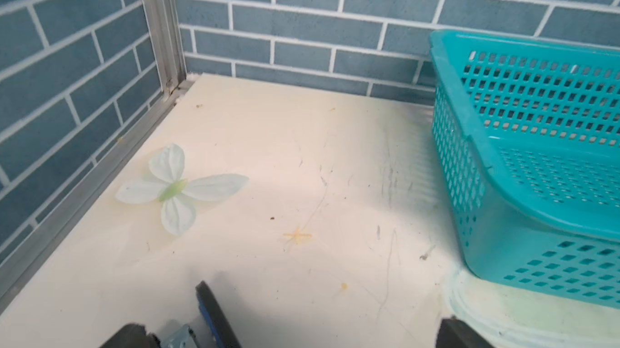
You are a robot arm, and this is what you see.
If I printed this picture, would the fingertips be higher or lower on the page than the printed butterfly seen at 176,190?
lower
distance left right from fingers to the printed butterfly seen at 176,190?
left by 10.9 cm
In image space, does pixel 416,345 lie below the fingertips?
yes
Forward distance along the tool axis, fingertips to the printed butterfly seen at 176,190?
18.1 cm
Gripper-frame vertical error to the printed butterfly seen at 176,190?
down by 7.2 cm
